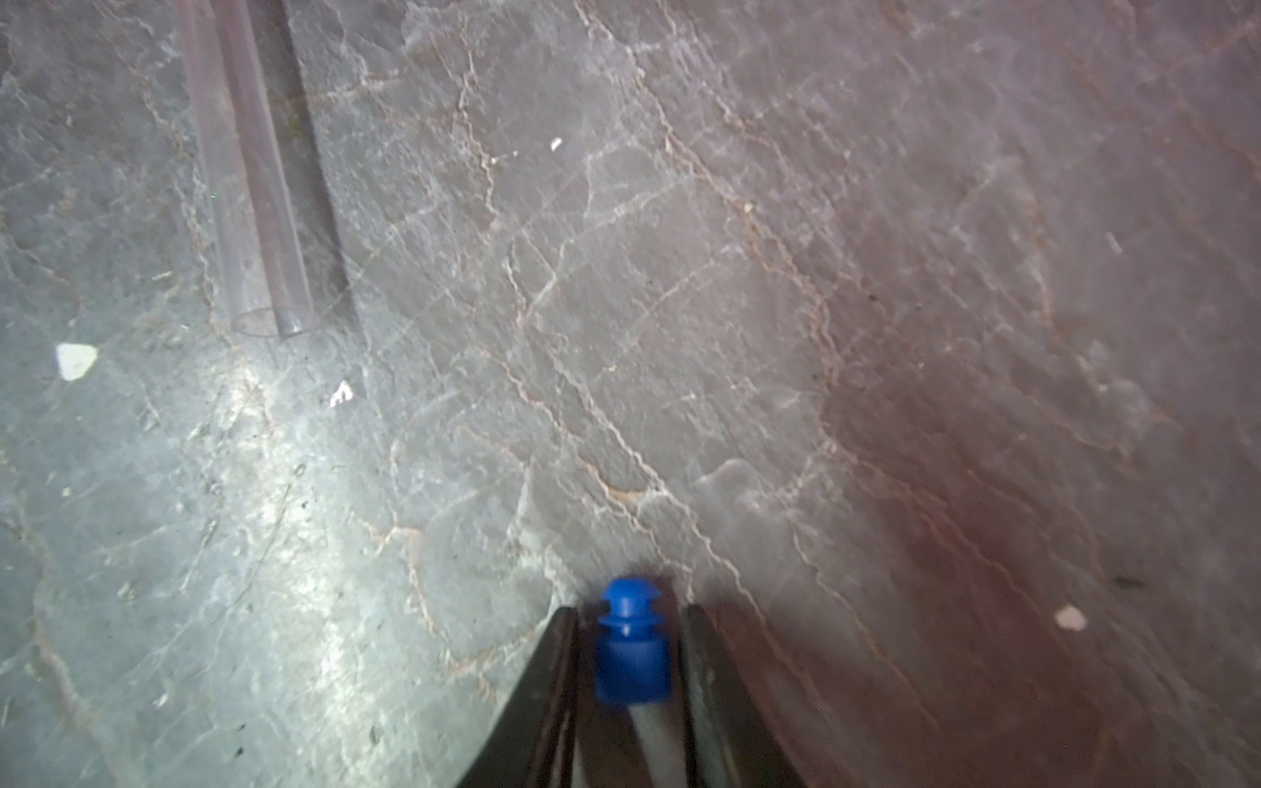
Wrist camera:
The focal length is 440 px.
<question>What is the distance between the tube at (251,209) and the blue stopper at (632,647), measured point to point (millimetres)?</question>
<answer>129 millimetres</answer>
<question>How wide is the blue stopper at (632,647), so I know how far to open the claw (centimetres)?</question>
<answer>1.4 centimetres</answer>
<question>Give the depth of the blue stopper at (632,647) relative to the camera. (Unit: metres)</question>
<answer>0.087 metres</answer>
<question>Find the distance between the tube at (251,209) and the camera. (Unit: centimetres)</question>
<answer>10.8 centimetres</answer>
